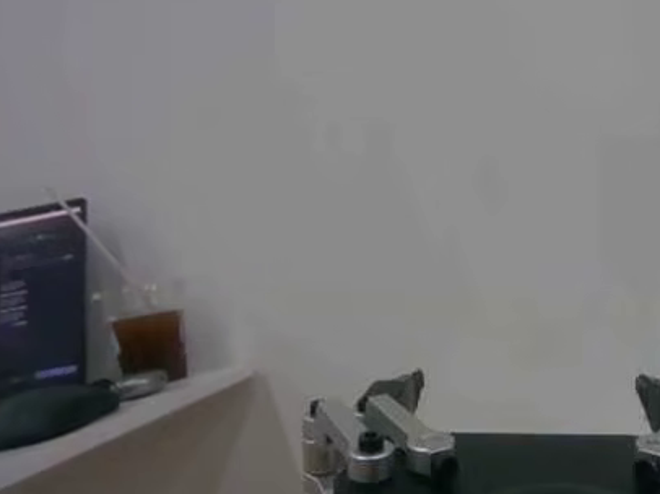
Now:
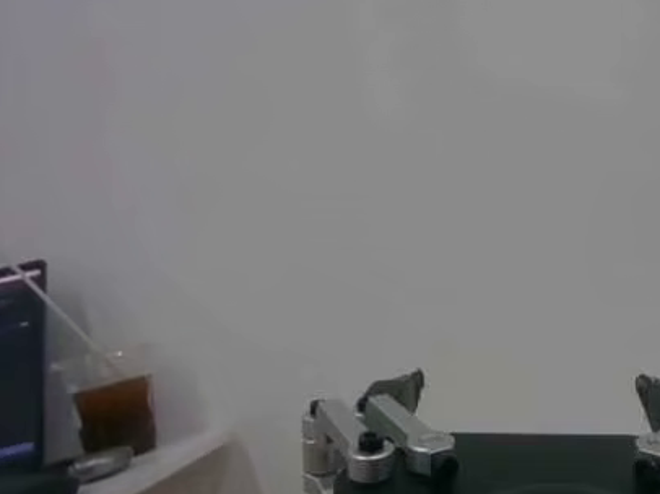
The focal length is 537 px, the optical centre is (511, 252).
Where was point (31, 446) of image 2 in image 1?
[74, 368]
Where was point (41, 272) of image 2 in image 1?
[81, 209]
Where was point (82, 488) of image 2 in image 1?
[122, 404]
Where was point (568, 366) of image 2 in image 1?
[576, 317]
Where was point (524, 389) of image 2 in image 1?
[533, 337]
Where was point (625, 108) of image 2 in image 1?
[643, 66]
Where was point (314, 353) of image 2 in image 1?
[334, 295]
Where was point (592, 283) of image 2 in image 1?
[603, 238]
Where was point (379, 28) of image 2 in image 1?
out of view
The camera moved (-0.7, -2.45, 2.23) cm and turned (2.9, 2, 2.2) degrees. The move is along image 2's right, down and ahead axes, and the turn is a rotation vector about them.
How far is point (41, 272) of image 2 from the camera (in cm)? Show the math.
In image 1: (81, 209)
Lens distortion: too large to triangulate
Estimated depth ≈ 64.6 cm
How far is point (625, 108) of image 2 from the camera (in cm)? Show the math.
In image 1: (643, 66)
Lens distortion: small
With the camera's turn undone = (643, 66) rotated by (-2.9, -2, -2.2) degrees = (615, 93)
Disparity in y = 93 - 108 = -15 px
Pixels from centre = 93 - 252 = -159 px
Depth = (focal length * move down - pixels from centre * move ahead) / disparity = (537 * (-2.45) - (-159) * 2.23) / (-15) = (-1315.65 - (-354.57)) / (-15) = -961.08 / (-15) = 64.1 cm
